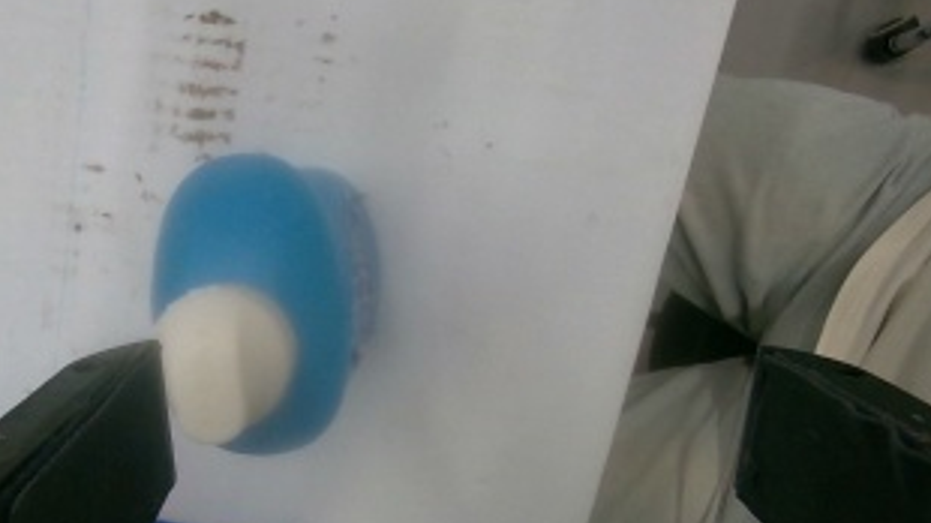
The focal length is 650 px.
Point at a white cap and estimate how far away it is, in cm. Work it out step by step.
Pixel: (226, 335)
Edge pixels: (220, 288), (240, 430)
Span in pixels = √((240 − 220)² + (430 − 288)²) = 143 px
Actual span ≈ 3.3 cm
Distance from the camera = focal length × actual span / span in pixels = 650 × 3.3 / 143 = 15.0 cm
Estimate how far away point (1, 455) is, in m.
0.066
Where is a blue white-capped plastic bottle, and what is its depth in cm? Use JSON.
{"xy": [265, 263], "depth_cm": 16.1}
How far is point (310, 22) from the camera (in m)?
0.307
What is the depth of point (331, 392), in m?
0.177
